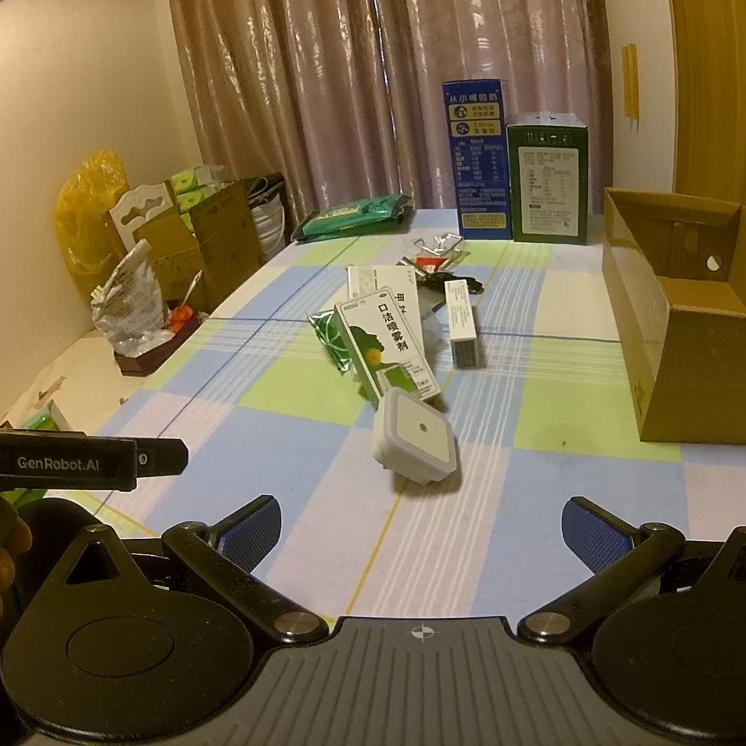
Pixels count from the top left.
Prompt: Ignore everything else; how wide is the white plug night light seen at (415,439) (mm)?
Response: 72

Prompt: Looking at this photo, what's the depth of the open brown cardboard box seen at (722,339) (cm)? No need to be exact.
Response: 25

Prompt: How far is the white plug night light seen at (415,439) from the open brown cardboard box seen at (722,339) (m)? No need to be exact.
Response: 0.24

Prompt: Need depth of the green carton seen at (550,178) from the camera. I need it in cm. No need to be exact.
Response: 59

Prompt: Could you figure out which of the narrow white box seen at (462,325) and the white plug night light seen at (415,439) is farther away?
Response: narrow white box

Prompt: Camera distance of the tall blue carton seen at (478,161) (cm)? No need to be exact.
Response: 61

